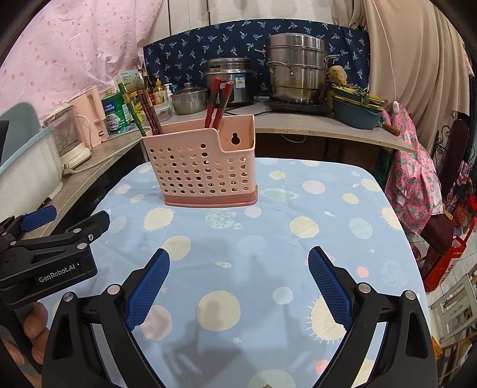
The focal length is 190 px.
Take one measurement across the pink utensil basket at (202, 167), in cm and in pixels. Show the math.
True size ≈ 16.0 cm
Edges: (197, 119), (204, 207)
Size in pixels = √((204 - 197)² + (207 - 119)²) = 88 px
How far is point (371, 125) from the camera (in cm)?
57.5
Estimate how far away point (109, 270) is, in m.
0.233
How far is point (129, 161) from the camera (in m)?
0.606
